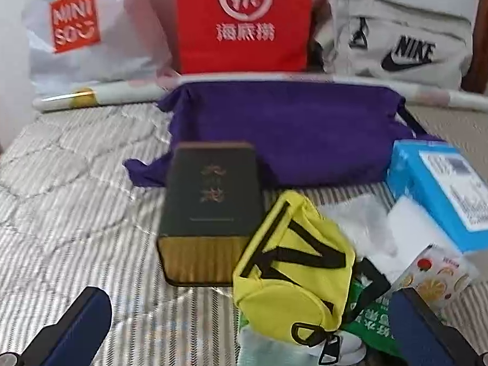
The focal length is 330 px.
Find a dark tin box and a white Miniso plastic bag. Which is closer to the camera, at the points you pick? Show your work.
Dark tin box: pixel (208, 211), depth ≈ 24.0 cm
White Miniso plastic bag: pixel (88, 3), depth ≈ 39.4 cm
Depths: 24.0 < 39.4
Closer to the camera: dark tin box
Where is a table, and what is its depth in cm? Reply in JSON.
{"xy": [50, 230], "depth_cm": 30.1}
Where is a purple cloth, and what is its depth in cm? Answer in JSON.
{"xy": [288, 132], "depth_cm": 43.9}
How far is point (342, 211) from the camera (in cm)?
29.9
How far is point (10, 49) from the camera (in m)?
0.545
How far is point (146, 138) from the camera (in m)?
0.429
